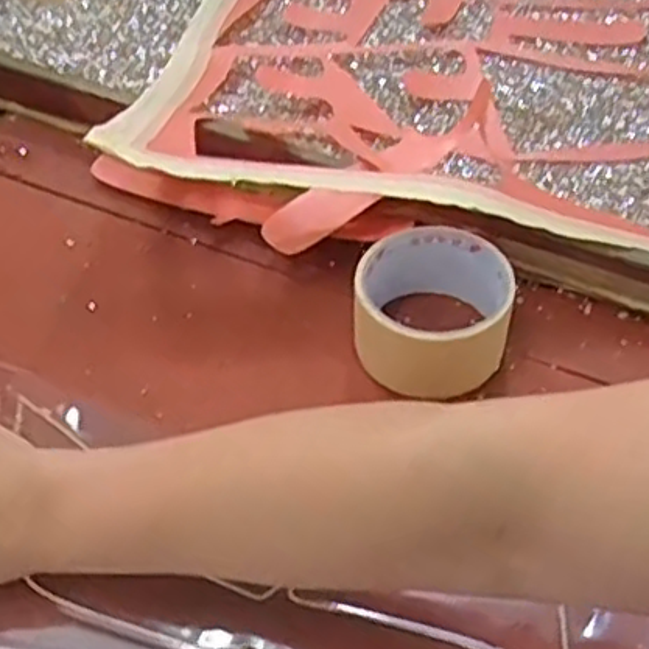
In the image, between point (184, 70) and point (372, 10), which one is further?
point (372, 10)

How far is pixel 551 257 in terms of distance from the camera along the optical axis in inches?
20.91

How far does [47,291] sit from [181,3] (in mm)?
333

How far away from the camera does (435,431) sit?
0.325m

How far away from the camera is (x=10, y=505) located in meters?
0.407

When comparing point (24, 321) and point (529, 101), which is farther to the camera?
point (529, 101)

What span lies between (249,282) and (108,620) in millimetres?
219

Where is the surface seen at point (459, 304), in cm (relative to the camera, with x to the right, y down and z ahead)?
(8.2, -1.2, 54.4)

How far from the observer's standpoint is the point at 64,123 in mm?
669

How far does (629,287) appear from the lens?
0.524 m

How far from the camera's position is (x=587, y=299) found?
541mm

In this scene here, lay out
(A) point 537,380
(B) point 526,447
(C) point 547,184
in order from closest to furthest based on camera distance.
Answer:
(B) point 526,447
(A) point 537,380
(C) point 547,184

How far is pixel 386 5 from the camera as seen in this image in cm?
76.0

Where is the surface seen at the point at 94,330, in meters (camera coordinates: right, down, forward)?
(-0.136, 0.003, 0.542)

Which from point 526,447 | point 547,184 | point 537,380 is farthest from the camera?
point 547,184

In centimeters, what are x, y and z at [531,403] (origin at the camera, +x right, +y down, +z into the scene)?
(7.3, 2.8, 31.8)

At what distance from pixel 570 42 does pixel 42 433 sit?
50.0 cm

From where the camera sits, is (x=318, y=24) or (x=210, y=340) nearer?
(x=210, y=340)

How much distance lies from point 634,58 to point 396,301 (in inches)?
12.03

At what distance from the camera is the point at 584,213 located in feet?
1.810

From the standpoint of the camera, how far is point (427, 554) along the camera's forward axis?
0.338 metres

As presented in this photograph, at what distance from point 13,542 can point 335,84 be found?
0.399m

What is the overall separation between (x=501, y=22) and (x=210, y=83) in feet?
0.788
